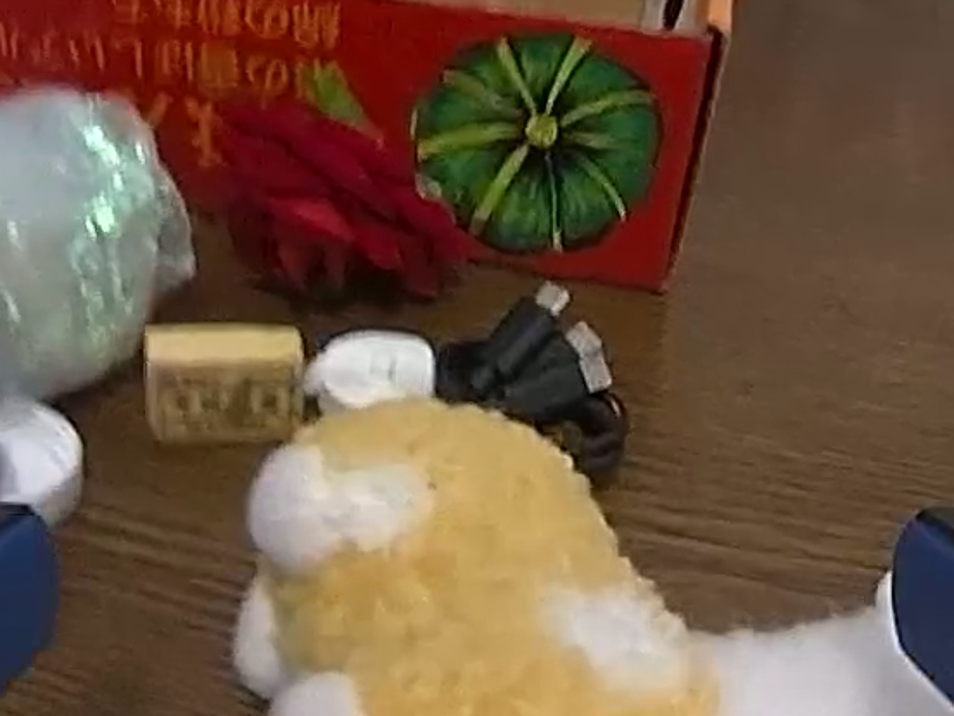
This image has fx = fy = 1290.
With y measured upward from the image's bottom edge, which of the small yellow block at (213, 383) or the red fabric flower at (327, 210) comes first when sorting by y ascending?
The small yellow block.
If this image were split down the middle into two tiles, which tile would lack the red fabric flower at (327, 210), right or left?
Right.
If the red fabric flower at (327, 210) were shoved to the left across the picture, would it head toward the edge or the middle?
The edge.
